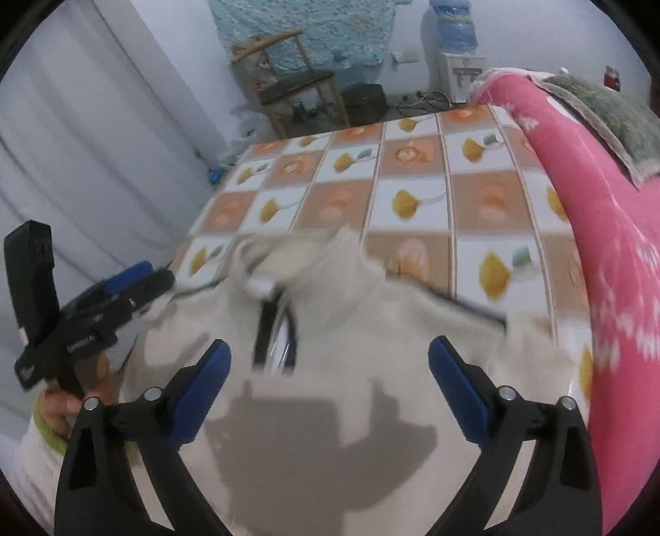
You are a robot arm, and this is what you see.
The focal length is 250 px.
the point at [312, 73] observed depth: 107cm.
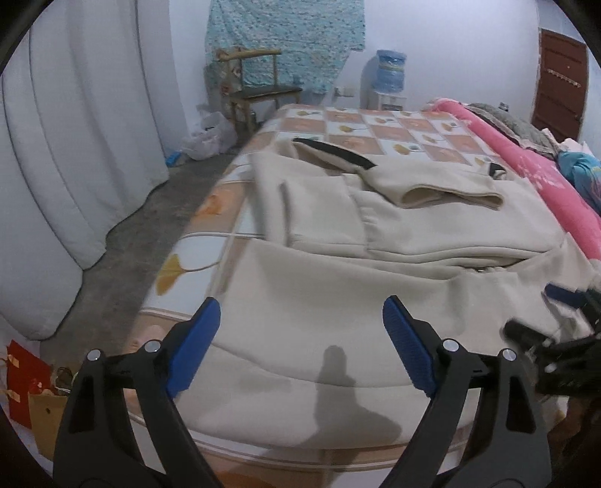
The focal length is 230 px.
the point at [308, 42] observed depth: 140cm.
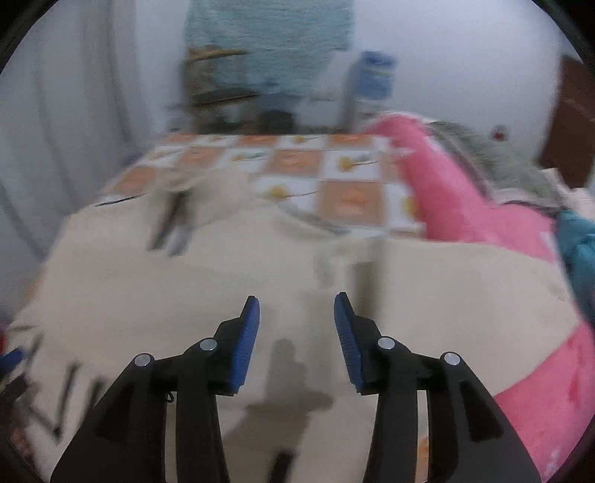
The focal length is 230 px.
the point at [211, 366] observed depth: 7cm.
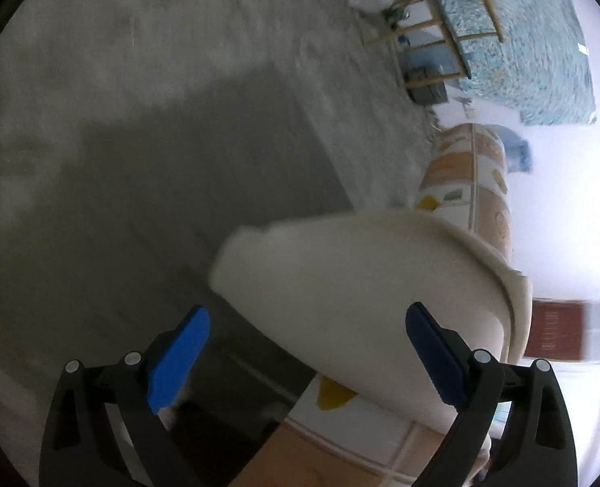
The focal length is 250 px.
the point at [288, 214] observed depth: 47cm.
